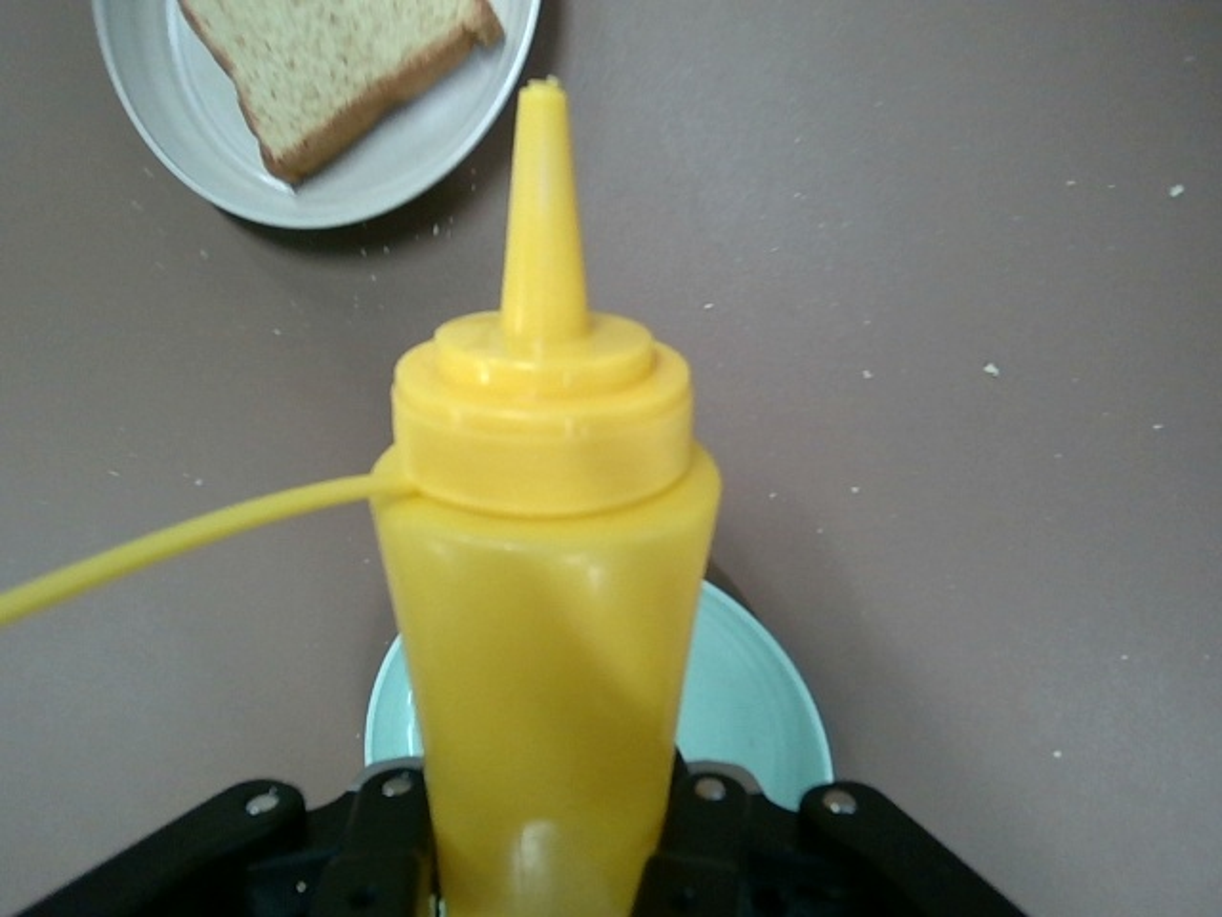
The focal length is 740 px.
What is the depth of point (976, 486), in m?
0.289
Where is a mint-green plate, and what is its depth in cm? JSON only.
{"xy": [749, 715], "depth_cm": 31.1}
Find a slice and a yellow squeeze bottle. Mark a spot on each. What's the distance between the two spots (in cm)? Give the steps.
Slice: pixel (316, 67), depth: about 30.2 cm
Yellow squeeze bottle: pixel (545, 553), depth: about 8.3 cm
Difference in the image plane: about 20.8 cm
Depth difference = 30.2 - 8.3 = 21.9 cm
Straight-line distance = sqrt(difference in the image plane^2 + depth difference^2) = sqrt(20.8^2 + 21.9^2) = 30.2 cm
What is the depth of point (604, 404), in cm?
8.4
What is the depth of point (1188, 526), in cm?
27.7
